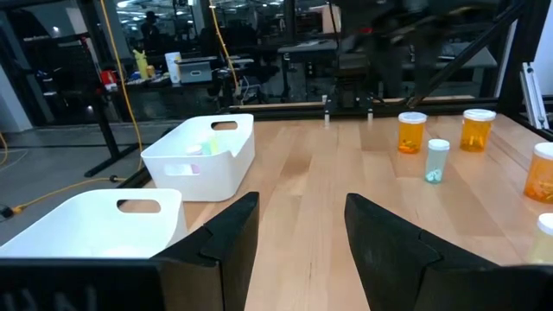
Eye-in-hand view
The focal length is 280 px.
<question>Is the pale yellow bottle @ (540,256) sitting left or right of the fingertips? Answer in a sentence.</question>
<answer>In the photo, the pale yellow bottle @ (540,256) is found to the right of the gripper.</answer>
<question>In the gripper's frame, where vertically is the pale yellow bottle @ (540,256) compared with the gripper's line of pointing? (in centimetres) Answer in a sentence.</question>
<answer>The vertical component of the pale yellow bottle @ (540,256)'s offset from the gripper axis, in the wrist image, is 12.9 centimeters down.</answer>
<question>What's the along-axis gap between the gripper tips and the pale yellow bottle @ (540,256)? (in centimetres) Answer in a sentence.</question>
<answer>The remaining forward travel before the fingers are even with the pale yellow bottle @ (540,256) is 12.9 centimeters.</answer>
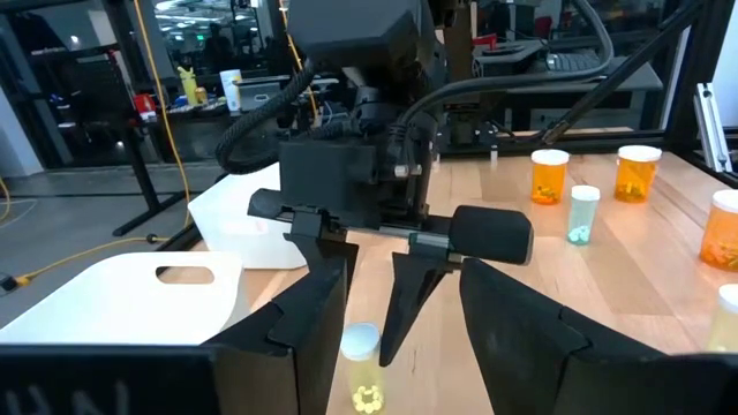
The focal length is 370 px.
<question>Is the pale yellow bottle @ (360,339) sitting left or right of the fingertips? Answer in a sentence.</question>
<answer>In the photo, the pale yellow bottle @ (360,339) is found to the left of the gripper.</answer>
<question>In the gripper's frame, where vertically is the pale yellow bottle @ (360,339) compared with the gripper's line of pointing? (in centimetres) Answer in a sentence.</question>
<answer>The vertical component of the pale yellow bottle @ (360,339)'s offset from the gripper axis, in the wrist image, is 10.8 centimeters down.</answer>
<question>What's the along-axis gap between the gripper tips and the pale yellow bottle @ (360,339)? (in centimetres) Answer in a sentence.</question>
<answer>The remaining forward travel before the fingers are even with the pale yellow bottle @ (360,339) is 10.5 centimeters.</answer>
